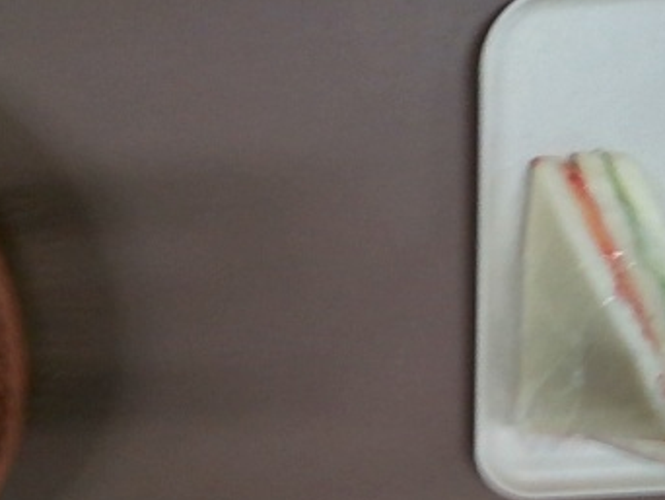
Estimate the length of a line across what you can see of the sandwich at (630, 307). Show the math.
Actual span ≈ 13.8 cm
Edges: (621, 447), (639, 172)
Span in pixels = sqrt((639 - 621)^2 + (447 - 172)^2) = 276 px
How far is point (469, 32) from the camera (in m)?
0.358
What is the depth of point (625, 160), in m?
0.373
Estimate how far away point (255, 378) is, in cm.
42.0
